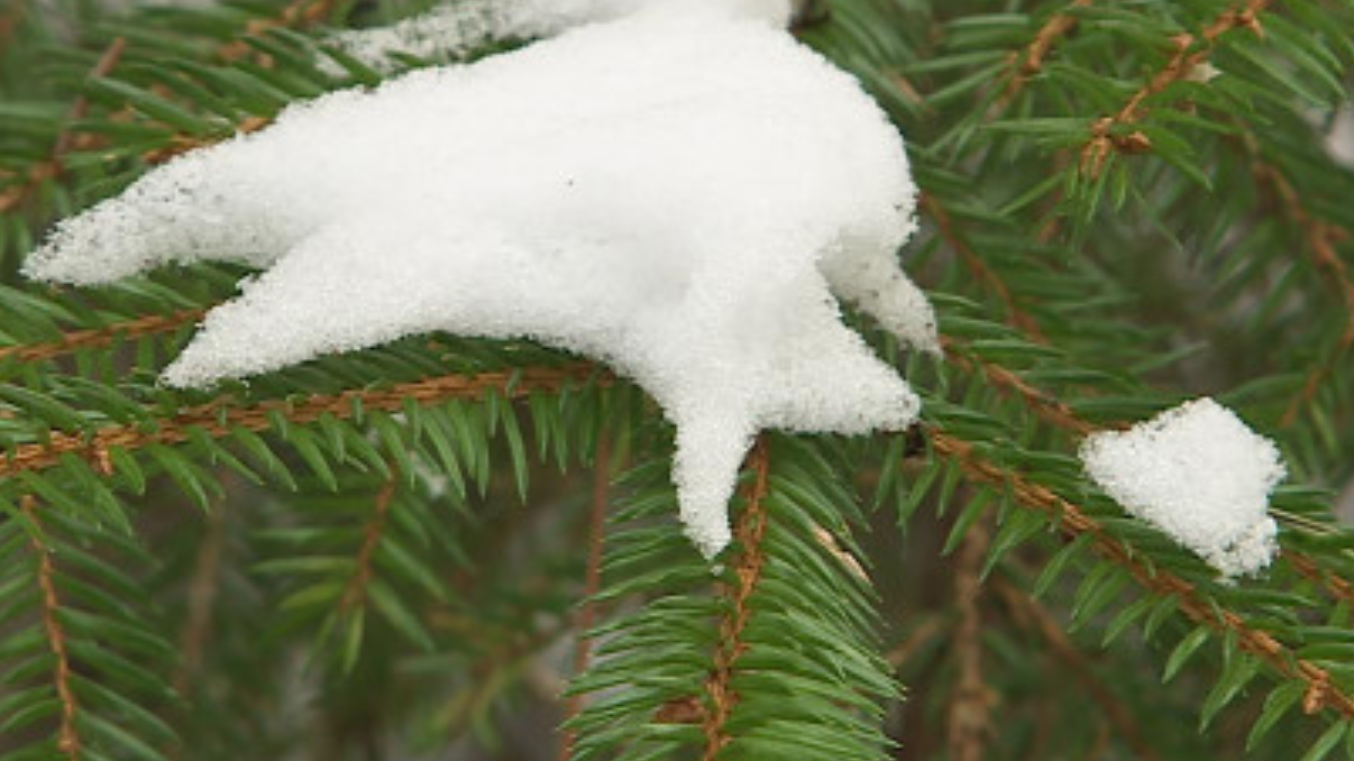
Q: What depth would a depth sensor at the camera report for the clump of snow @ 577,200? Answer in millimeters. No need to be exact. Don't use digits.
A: Three hundred forty-eight millimetres.
